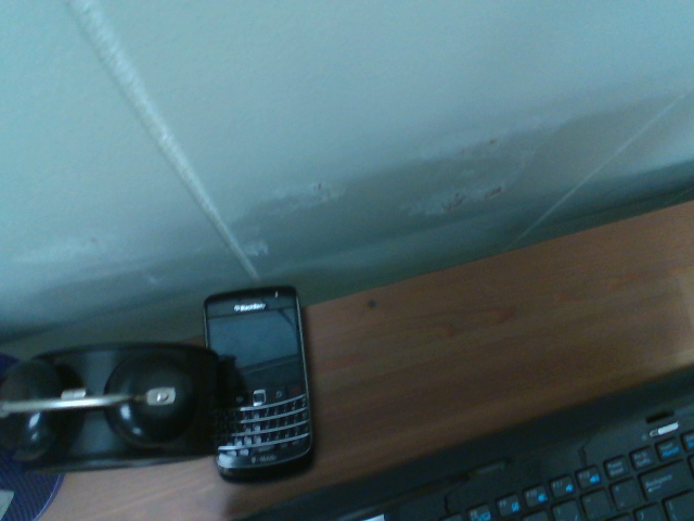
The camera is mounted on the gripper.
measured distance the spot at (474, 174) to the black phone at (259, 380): 0.18 m
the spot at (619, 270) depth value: 0.44 m
